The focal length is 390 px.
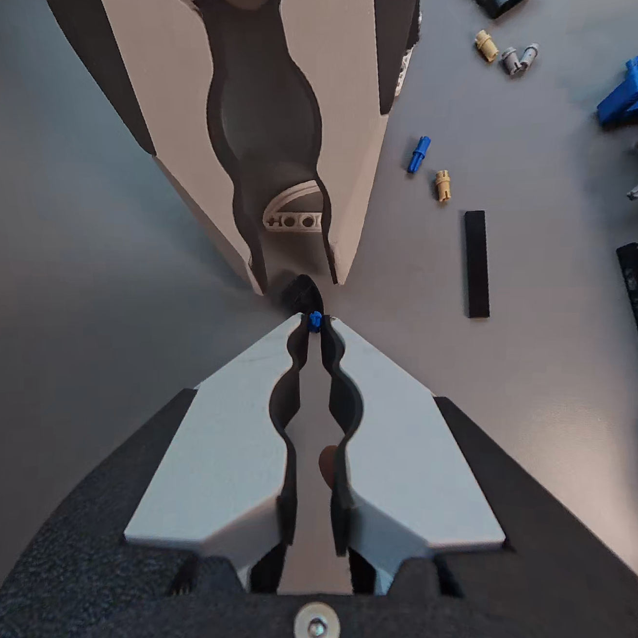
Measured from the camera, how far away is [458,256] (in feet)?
0.59

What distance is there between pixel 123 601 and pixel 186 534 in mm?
12

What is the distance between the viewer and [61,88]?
18.9 centimetres

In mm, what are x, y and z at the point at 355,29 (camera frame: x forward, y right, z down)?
(113, 10, -77)

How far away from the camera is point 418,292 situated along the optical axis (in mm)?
177

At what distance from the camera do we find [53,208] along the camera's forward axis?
18.2 cm

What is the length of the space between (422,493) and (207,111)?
120 mm

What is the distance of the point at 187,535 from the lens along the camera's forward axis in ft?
0.20

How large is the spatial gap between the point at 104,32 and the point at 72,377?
0.427 ft

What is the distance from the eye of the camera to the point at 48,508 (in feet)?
0.54

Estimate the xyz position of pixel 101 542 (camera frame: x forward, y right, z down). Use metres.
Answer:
(0.060, -0.035, 0.036)

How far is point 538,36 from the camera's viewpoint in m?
0.19

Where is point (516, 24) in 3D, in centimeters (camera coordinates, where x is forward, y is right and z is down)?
(19.3, 9.1, -13.3)

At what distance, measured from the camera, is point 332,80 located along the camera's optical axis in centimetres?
11.9

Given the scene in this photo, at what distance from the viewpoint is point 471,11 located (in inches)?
7.64

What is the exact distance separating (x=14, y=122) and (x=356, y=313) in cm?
17.8
